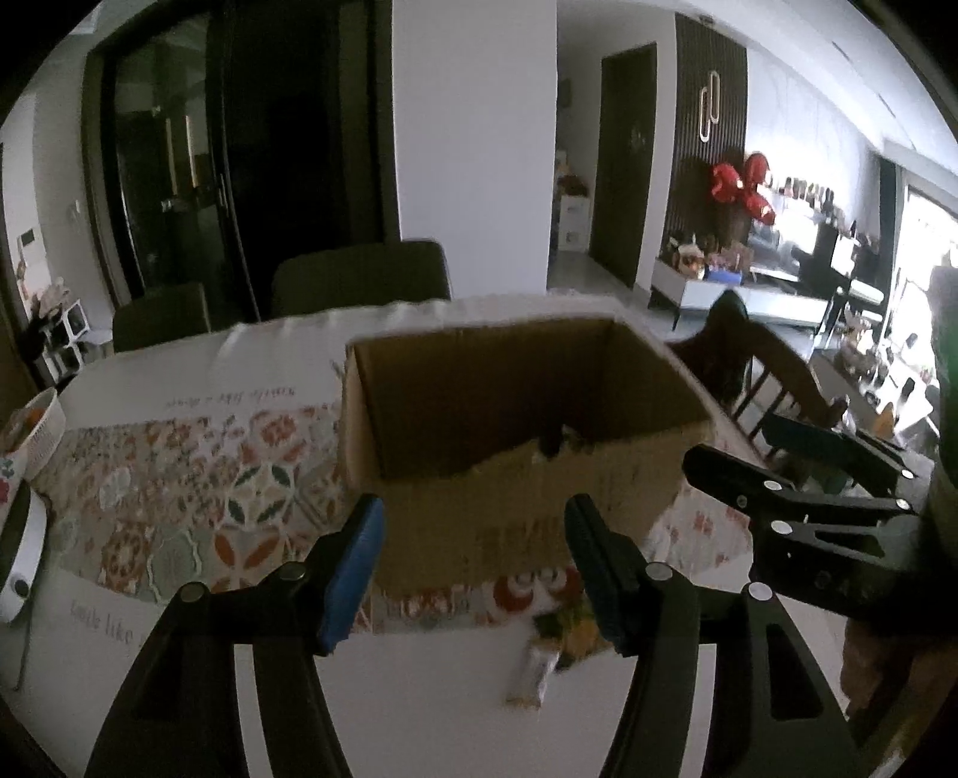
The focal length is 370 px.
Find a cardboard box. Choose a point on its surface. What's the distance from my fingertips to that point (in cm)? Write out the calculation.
Where the fingertips would meet: pixel (474, 503), depth ≈ 13.1 cm
Cardboard box: pixel (450, 417), depth ≈ 33.3 cm
Forward = object depth − fingertip depth = 33.3 − 13.1 = 20.2 cm
Right of the fingertips ≈ -2.2 cm
Down from the fingertips ≈ -2.6 cm
Distance = √(forward² + right² + down²) = √(20.2² + (-2.2)² + (-2.6)²) = 20.5 cm
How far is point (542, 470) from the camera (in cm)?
18.2
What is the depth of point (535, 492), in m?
0.193
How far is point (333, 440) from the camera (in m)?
0.399
